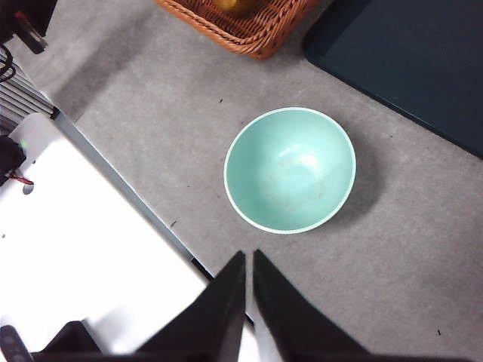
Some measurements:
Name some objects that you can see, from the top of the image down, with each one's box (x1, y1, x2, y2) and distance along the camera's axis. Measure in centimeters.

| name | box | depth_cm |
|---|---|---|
| brown wicker basket | [155, 0, 318, 60] | 35.1 |
| dark tray | [304, 0, 483, 158] | 35.3 |
| mint green bowl | [223, 107, 356, 234] | 36.2 |

